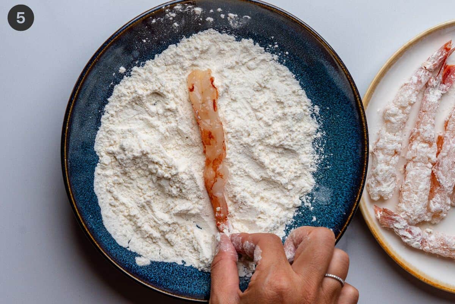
* **width (the flour pile at pixel (176, 155)):** 164mm
* **the flour pile at pixel (176, 155) distance to camera:** 423mm
